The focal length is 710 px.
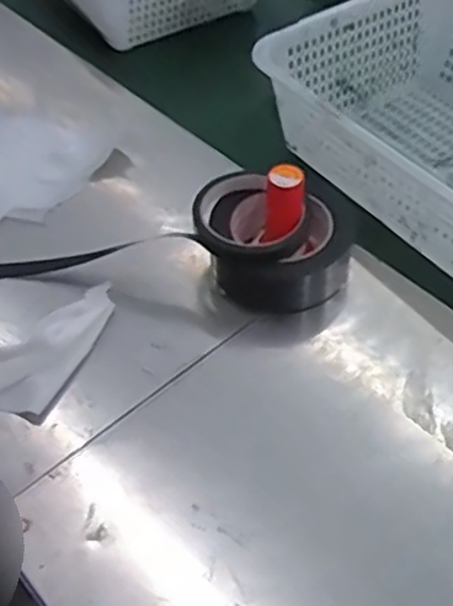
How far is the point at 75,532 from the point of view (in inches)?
19.43

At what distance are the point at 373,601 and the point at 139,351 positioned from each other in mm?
262

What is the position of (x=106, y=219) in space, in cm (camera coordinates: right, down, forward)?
(-12.2, -8.4, 72.0)

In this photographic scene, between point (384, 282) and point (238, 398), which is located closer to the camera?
point (238, 398)

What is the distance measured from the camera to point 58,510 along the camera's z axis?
0.504 metres

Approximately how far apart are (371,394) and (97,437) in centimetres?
21.7

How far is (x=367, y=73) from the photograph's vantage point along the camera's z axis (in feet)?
2.795

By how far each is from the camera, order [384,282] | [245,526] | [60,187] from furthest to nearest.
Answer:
[60,187]
[384,282]
[245,526]

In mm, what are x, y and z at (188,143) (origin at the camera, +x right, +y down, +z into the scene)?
(-40, -169, 766)

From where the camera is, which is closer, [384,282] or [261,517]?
[261,517]

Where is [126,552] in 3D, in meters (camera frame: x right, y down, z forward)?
(-0.070, 0.174, 0.482)

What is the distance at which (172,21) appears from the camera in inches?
38.22

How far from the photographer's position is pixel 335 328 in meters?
0.610

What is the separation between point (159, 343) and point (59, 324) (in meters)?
0.085

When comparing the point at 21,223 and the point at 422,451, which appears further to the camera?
the point at 21,223

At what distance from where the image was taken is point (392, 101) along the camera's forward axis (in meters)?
0.886

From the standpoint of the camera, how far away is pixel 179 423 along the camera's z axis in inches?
21.64

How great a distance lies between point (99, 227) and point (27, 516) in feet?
1.030

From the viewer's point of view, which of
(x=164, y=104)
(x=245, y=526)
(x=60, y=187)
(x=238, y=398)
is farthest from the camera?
(x=164, y=104)

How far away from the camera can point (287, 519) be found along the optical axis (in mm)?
493

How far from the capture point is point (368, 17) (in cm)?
81.7

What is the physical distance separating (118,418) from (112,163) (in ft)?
1.045

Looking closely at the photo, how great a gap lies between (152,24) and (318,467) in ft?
2.216
